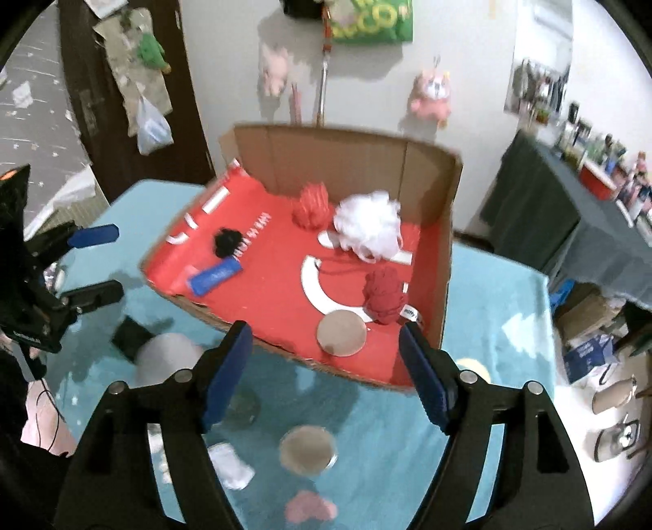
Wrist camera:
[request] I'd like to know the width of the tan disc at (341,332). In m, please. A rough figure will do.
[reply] Close to 0.05 meters.
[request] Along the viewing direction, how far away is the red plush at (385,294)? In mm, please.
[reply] About 267 millimeters.
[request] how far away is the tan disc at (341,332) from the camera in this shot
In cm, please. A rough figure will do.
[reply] The camera is 26 centimeters from the tan disc at (341,332).
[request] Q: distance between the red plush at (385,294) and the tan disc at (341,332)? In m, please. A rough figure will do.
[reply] My estimate is 0.06 meters.
